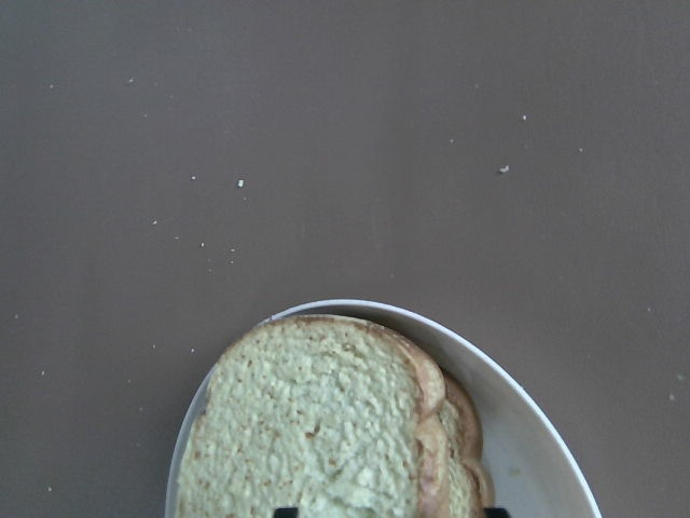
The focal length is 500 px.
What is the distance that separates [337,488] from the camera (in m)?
0.17

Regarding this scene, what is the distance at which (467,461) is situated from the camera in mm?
189

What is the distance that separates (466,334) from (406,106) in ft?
0.37

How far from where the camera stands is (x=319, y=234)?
25.7cm

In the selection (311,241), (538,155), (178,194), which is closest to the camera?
(538,155)

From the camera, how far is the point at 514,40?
8.55 inches

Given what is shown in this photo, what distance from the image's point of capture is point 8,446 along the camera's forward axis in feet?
1.26

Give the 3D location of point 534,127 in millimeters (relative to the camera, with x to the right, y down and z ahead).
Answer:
(78, -54, 208)

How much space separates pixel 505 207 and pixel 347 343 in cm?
8.8

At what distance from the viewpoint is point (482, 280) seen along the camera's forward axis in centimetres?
21.1

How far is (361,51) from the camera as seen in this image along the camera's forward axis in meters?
0.26

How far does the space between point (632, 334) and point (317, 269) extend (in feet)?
0.47

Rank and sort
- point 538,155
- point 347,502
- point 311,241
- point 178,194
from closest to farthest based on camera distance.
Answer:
point 347,502
point 538,155
point 311,241
point 178,194

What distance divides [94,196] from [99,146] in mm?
39

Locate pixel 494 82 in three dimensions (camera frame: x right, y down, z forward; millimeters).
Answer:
(65, -77, 220)

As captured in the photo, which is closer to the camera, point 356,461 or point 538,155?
point 356,461

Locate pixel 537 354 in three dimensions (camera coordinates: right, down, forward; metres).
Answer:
(0.075, 0.038, 0.196)

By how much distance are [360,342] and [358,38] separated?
164mm

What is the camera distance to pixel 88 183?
1.217ft

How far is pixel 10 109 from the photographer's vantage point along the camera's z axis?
454 millimetres

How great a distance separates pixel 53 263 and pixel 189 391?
177 mm

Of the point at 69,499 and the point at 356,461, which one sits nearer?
the point at 356,461

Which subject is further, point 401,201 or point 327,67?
point 327,67
